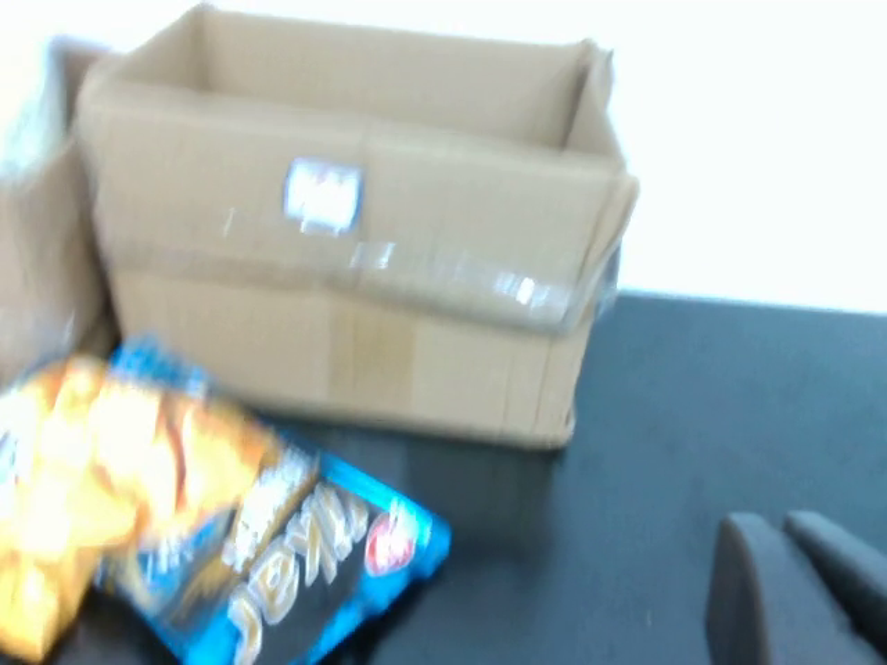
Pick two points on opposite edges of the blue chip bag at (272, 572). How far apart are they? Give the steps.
Physical span ~ 14.4 cm
Opposite edges: (164, 640), (399, 493)
Apparent span = sqrt((399 - 164)**2 + (640 - 493)**2) = 277 px
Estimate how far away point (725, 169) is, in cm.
65.3
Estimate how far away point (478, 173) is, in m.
0.42
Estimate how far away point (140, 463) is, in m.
0.43
